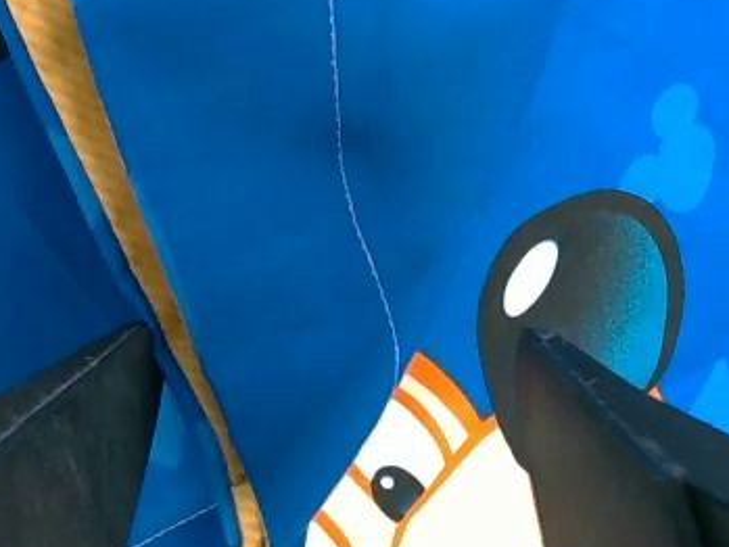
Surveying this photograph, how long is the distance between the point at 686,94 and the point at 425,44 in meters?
0.09

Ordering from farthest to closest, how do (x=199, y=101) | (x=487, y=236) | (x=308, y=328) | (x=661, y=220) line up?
(x=661, y=220), (x=487, y=236), (x=308, y=328), (x=199, y=101)

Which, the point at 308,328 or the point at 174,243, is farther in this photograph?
the point at 308,328

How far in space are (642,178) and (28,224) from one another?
0.503ft

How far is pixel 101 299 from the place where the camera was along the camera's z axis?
6.34 inches

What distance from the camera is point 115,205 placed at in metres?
0.15

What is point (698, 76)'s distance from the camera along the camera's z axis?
0.21m

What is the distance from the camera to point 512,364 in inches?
8.68

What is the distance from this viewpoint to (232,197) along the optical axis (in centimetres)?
16.0

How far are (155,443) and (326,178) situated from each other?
69mm

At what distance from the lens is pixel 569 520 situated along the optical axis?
0.11 metres

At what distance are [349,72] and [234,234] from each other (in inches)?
1.57

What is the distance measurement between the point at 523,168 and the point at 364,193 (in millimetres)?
46

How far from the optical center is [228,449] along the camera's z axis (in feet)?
0.58

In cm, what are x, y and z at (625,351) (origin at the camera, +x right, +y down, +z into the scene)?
(7.7, 2.3, 23.9)

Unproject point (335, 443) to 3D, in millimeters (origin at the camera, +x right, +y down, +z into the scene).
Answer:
(-7, 39, 191)

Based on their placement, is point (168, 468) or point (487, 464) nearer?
point (168, 468)

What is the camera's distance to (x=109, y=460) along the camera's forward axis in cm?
12.1

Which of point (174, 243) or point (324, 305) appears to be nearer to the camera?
point (174, 243)

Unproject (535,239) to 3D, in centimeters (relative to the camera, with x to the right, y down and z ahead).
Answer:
(4.4, -0.9, 20.9)

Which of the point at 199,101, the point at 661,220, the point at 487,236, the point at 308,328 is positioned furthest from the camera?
the point at 661,220

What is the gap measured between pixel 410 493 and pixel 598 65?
0.12 metres

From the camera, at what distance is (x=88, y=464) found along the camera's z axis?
0.11 metres
